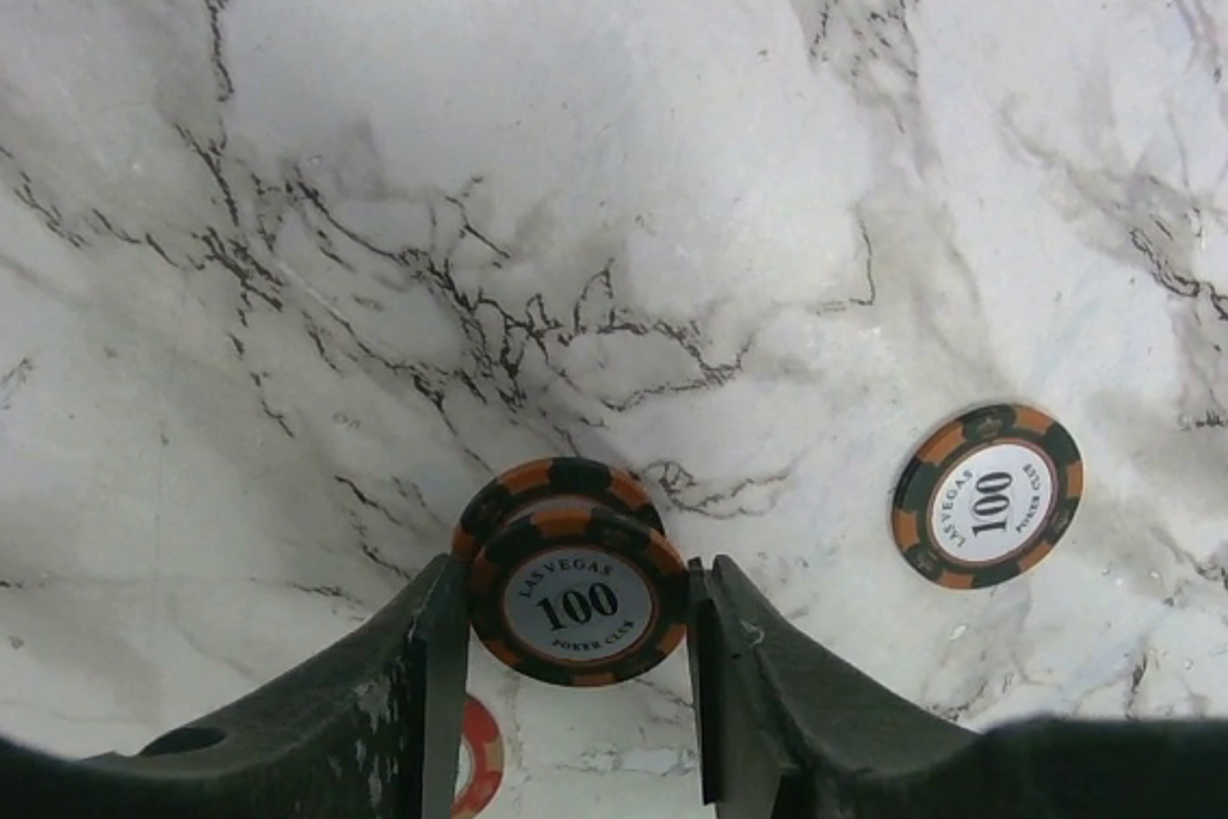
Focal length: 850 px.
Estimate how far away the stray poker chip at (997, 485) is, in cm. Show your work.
Actual span ≈ 4.0 cm
Endpoints: (915, 568), (1060, 423)
Span in pixels = √((1060 - 915)² + (568 - 423)²) = 205 px
Depth = focal length · actual span / span in pixels = 850 · 4.0 / 205 = 16.6 cm
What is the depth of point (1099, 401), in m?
0.167
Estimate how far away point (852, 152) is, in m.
0.139
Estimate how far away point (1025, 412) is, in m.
0.163
